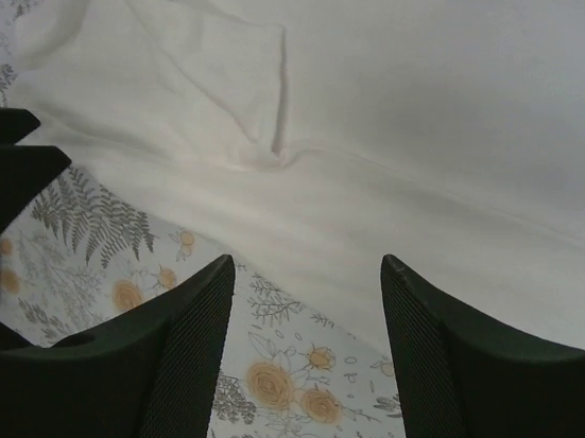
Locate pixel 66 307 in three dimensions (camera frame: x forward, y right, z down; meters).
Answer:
(0.415, -0.220, 0.086)

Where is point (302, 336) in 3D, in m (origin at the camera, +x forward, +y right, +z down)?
(0.292, 0.007, 0.082)

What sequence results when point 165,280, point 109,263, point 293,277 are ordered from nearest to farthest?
point 293,277 < point 165,280 < point 109,263

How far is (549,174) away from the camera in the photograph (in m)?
0.200

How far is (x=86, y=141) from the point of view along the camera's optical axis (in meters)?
0.348

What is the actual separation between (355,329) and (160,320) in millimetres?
201

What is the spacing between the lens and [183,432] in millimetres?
93

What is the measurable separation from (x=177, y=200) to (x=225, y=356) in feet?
0.416

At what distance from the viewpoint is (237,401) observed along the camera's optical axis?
33.6cm

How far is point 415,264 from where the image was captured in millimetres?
242

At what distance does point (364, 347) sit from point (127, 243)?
0.211m

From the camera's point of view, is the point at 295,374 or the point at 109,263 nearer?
the point at 295,374

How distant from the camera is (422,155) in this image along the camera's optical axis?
226 mm

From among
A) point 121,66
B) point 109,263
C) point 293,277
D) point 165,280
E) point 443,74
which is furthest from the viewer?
point 109,263

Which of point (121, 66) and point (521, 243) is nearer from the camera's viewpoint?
point (521, 243)

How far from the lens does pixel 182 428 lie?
0.302ft

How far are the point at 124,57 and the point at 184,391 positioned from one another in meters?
0.285

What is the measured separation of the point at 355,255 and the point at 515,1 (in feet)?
0.519

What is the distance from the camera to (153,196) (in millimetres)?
327

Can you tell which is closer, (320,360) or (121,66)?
(320,360)

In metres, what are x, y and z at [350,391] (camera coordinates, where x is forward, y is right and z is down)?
(0.283, 0.040, 0.118)

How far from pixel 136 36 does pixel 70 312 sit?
0.271 metres

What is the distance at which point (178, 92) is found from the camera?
0.293 m
